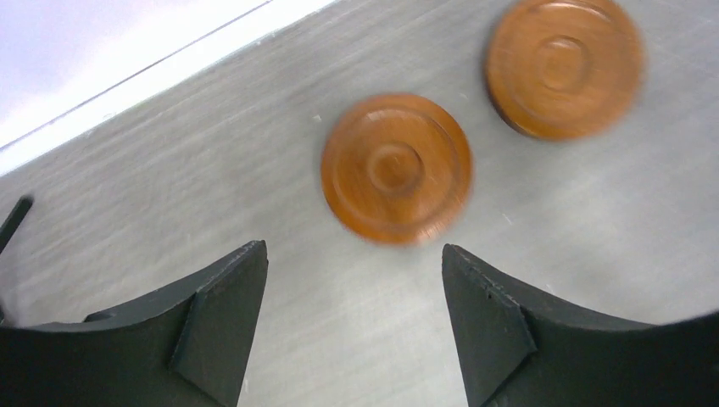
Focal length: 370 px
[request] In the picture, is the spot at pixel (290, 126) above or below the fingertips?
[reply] The spot at pixel (290, 126) appears above the fingertips in the picture.
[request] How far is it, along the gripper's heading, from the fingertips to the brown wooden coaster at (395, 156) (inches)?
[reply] It's 4.5 inches.
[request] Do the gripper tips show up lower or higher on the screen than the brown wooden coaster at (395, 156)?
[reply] In the photo, the gripper tips appear lower than the brown wooden coaster at (395, 156).
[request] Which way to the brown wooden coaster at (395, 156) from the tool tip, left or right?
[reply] The answer is right.
